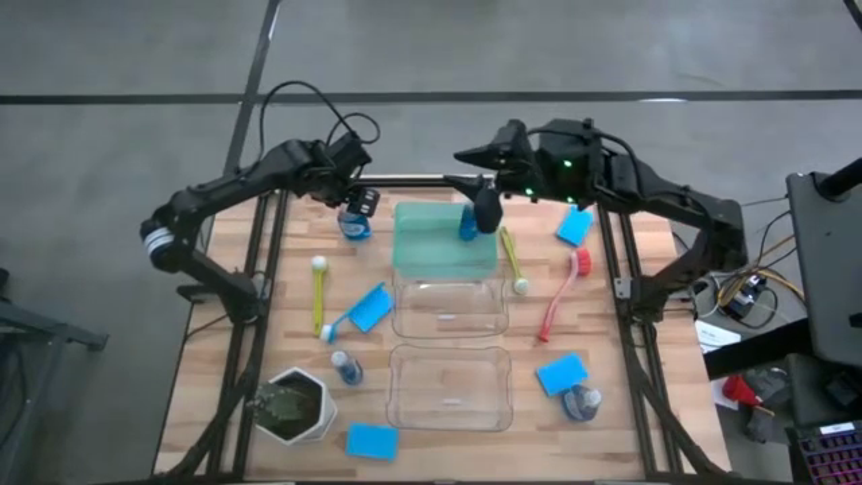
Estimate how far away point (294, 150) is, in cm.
71.3
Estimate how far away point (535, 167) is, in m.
0.608
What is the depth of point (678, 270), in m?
0.788
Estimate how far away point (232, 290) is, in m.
0.879
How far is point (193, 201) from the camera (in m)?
0.657
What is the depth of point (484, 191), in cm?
59.9
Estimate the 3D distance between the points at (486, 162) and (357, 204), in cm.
30.5
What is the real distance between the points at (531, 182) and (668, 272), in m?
0.402
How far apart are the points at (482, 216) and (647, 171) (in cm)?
23.2
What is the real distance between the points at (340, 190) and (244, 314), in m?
0.359
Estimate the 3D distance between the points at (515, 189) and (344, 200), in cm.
40.1
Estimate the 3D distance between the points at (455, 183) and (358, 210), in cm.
28.2
